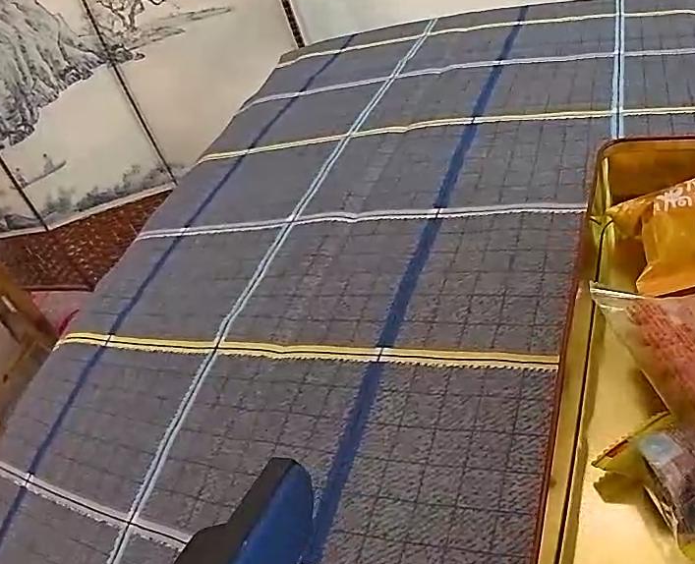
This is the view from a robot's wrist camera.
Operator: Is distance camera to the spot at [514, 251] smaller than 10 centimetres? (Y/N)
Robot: N
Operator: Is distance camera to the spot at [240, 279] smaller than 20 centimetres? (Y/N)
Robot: N
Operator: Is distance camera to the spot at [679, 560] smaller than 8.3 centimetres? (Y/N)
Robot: N
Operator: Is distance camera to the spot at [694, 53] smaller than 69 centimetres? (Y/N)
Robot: Y
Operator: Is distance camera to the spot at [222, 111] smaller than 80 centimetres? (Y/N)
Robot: N
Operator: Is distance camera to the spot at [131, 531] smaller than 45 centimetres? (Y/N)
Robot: Y
